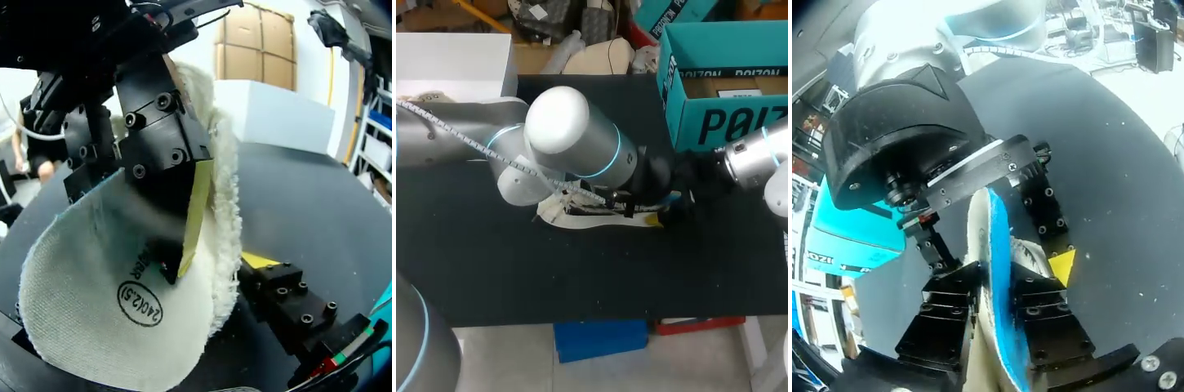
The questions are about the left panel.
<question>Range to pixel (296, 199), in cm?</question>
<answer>20.7 centimetres.</answer>
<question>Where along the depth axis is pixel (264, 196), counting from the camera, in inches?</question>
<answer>8.1 inches.</answer>
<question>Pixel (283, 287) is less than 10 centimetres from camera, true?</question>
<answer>Yep.</answer>
